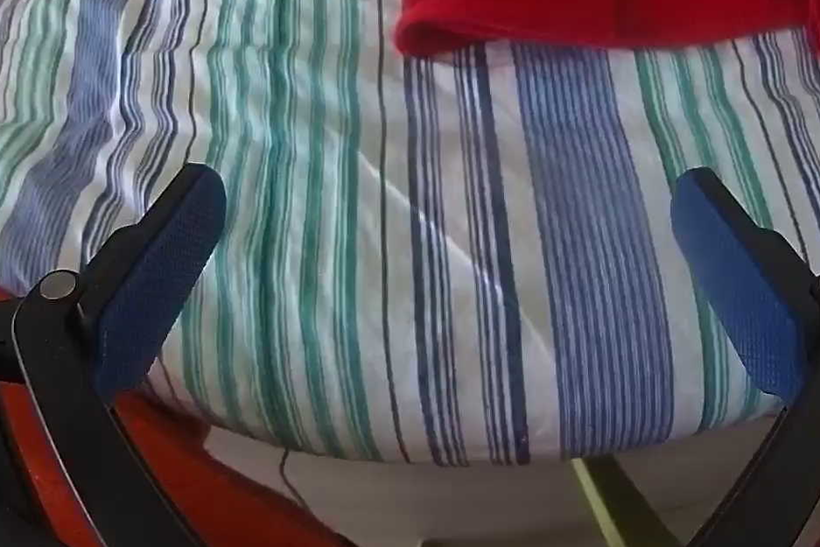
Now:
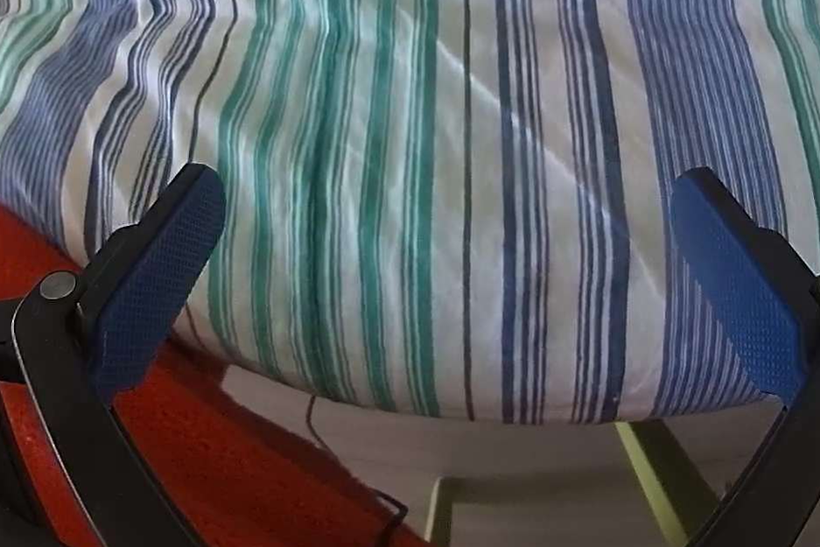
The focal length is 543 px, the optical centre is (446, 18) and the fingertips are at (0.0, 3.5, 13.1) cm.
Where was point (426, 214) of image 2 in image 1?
[352, 293]
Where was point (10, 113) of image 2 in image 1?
[6, 211]
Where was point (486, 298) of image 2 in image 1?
[403, 359]
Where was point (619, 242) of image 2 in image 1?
[510, 311]
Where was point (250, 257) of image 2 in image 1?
[215, 332]
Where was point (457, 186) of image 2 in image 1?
[376, 270]
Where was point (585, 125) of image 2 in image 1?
[480, 218]
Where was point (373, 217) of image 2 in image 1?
[310, 296]
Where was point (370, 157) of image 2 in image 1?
[306, 249]
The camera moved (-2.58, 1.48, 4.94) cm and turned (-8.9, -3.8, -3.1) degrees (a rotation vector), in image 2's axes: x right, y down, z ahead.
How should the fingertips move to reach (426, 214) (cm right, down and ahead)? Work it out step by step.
Same point in image 1: (352, 293)
Lens distortion: too large to triangulate
Depth by eye ~ 19.5 cm
Right of the camera ~ -0.8 cm
Down from the camera ~ 7.4 cm
From the fingertips = (right, down, depth) - fingertips = (-0.8, 7.4, 19.5) - (0.0, 3.5, 13.1) = (-0.8, 3.9, 6.4) cm
Between the fingers? no
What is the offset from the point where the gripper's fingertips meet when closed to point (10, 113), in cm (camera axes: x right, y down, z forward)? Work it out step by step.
Same point in image 1: (6, 211)
Lens distortion: too large to triangulate
Depth by eye ~ 22.2 cm
Right of the camera ~ -23.9 cm
Down from the camera ~ 5.2 cm
From the fingertips = (right, down, depth) - fingertips = (-23.9, 5.2, 22.2) - (0.0, 3.5, 13.1) = (-23.9, 1.7, 9.1) cm
Between the fingers? no
